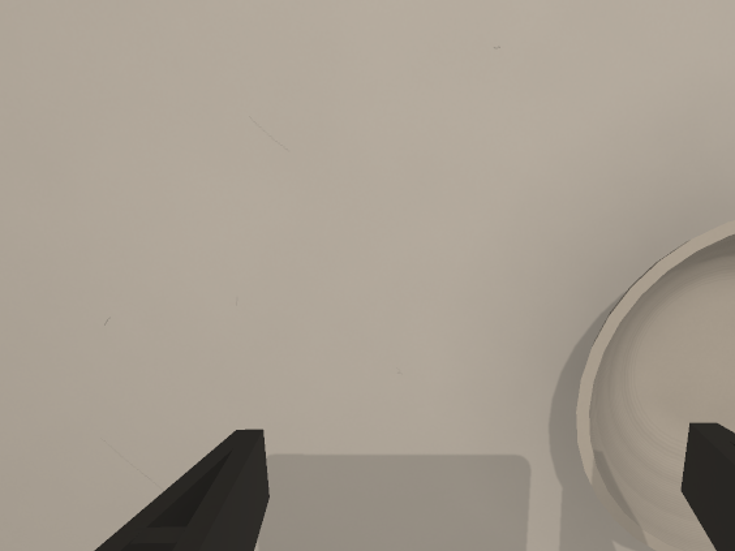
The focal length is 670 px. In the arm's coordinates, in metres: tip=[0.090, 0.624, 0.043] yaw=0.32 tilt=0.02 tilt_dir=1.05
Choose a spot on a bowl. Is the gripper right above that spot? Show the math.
Bowl: at (710, 365)
Spot straight below the gripper: (443, 312)
Offset right in the picture ≈ 0.071 m
Offset up in the picture ≈ -0.015 m
Picture right, in the arm's axes = (cos(yaw), sin(yaw)) = (cos(0.32), sin(0.32)) = (0.949, 0.315)
Picture up, in the arm's axes = (-sin(yaw), cos(yaw)) = (-0.315, 0.949)
Move = offset right × picture right + offset up × picture up = 0.071 × (0.949, 0.315) + (-0.015) × (-0.315, 0.949) = (0.072, 0.008) m
Goal = tip + move = (0.090, 0.624) + (0.072, 0.008) = (0.162, 0.632) m
Length of the move = √(0.072² + 0.008²) = 0.072 m
Lined up (within 0.02 m)? 0.072 ≥ 0.02, so no
